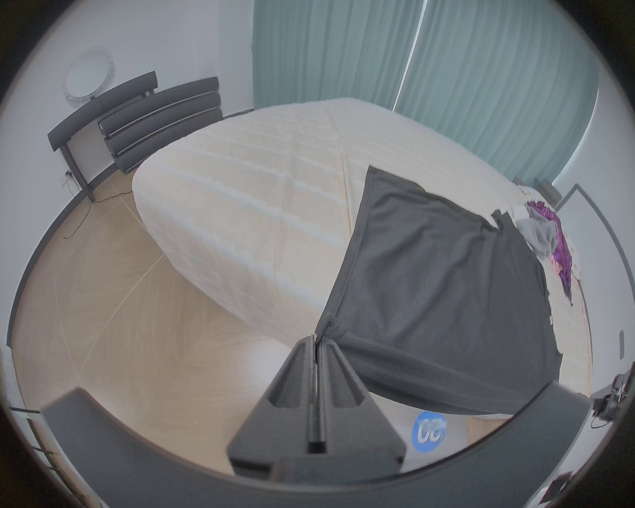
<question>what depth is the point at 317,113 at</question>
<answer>about 54.3 cm</answer>
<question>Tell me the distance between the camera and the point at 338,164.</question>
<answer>about 32.0 cm</answer>
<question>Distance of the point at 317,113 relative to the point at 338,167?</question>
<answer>about 43.5 cm</answer>
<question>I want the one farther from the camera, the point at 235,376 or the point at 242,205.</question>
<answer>the point at 235,376</answer>
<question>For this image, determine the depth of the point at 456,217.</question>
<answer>about 27.6 cm</answer>
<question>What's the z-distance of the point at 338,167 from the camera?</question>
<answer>about 31.2 cm</answer>
